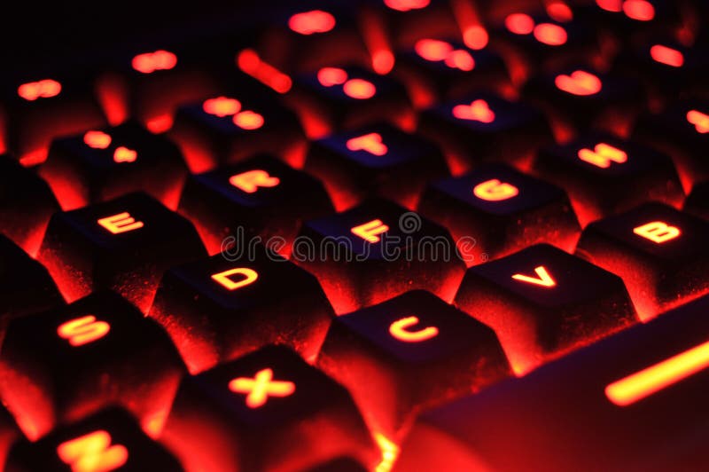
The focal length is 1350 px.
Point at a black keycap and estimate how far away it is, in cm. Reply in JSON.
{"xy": [409, 358], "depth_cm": 14.6}
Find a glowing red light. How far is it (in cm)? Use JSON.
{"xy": [312, 22], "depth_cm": 20.6}
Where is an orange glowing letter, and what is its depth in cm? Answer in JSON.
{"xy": [261, 388], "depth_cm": 14.1}
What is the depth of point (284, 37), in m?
0.201
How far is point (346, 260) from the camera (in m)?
0.161
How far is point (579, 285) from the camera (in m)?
0.159
